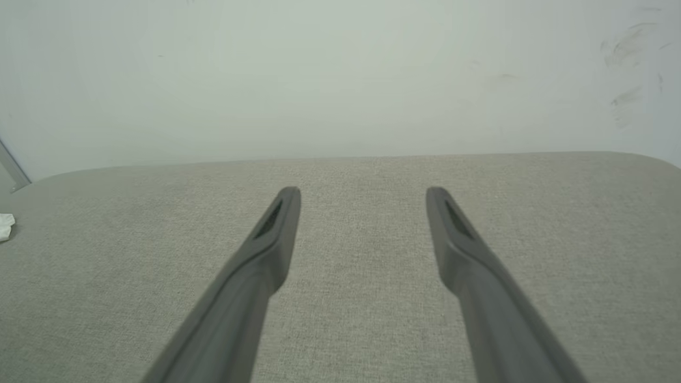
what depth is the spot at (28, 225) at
~45.4 cm.
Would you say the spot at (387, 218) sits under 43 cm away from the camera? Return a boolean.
True
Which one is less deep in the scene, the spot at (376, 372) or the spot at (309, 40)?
The spot at (376, 372).
